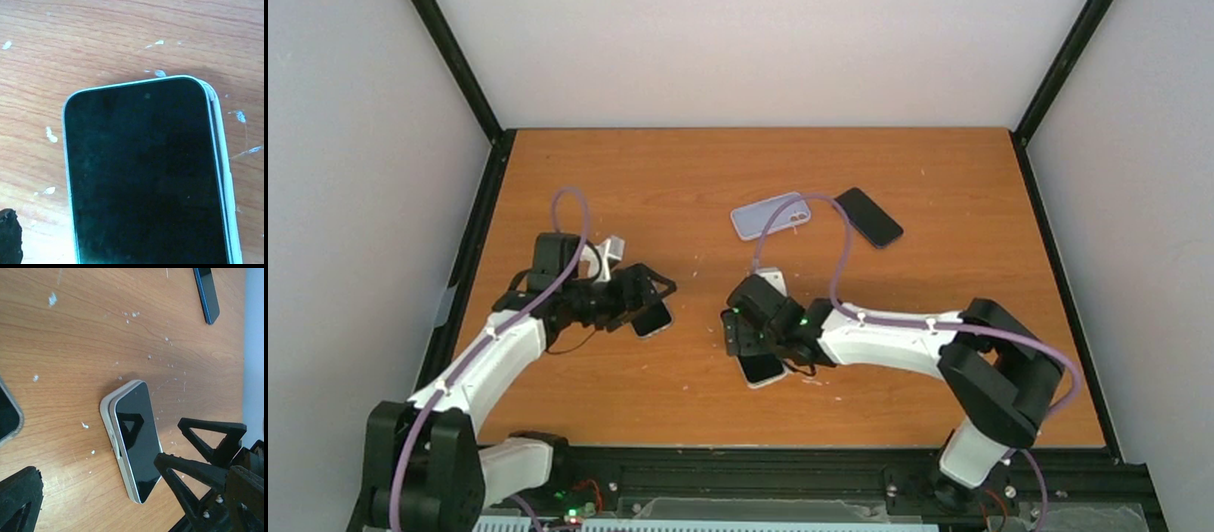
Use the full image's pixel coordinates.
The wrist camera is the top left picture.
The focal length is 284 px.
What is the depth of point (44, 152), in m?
0.166
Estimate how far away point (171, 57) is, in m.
0.157
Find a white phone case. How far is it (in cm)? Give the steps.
Position in the image: (225, 173)
Opposite edges: (70, 207), (233, 186)
Apparent size = √((233 − 70)² + (207 − 186)²) = 164 px
Physical size ≈ 7.9 cm
Depth = focal length × physical size ÷ apparent size = 284 × 7.9 ÷ 164 = 13.7 cm
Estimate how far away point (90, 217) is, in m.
0.133
